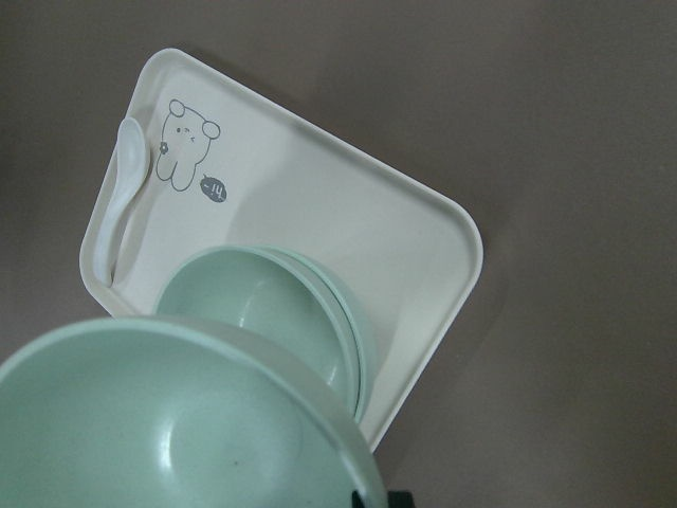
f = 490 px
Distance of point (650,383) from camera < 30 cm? yes
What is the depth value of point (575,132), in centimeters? I'd estimate 25.0 cm.
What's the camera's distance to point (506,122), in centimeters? Maybe 26.7 cm.
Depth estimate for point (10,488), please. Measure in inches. Maybe 6.9 in.
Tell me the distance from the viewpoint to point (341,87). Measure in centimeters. Somewhere near 31.5 cm.
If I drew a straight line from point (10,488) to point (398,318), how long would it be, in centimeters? The distance is about 20.2 cm.
